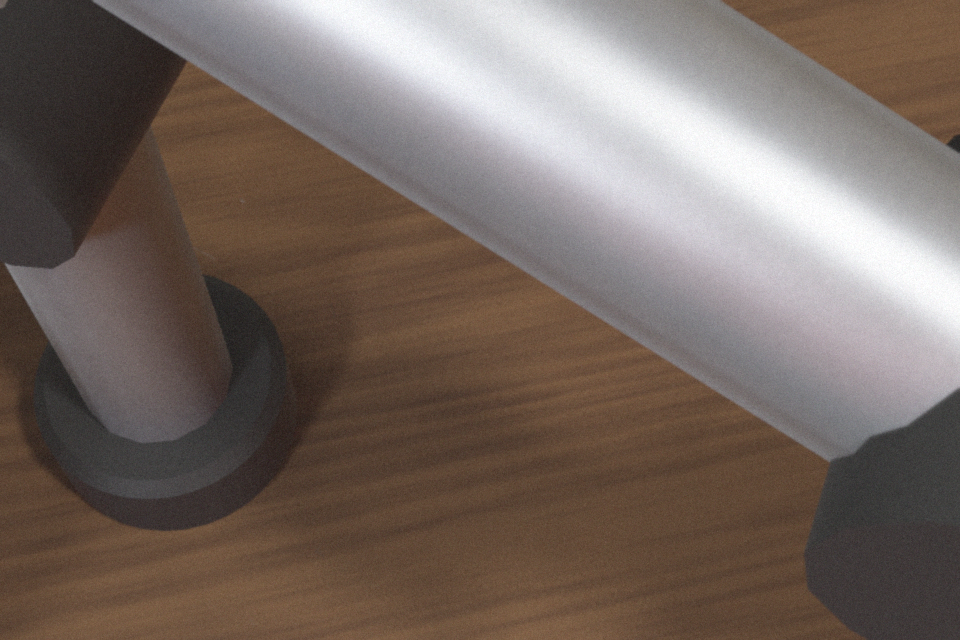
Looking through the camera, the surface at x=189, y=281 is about 14.8 in away.
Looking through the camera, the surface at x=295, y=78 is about 7.2 in away.
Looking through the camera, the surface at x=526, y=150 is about 7.0 in away.
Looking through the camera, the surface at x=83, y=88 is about 11.2 in away.
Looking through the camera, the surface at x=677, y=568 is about 17.5 in away.
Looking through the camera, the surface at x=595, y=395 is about 18.5 in away.
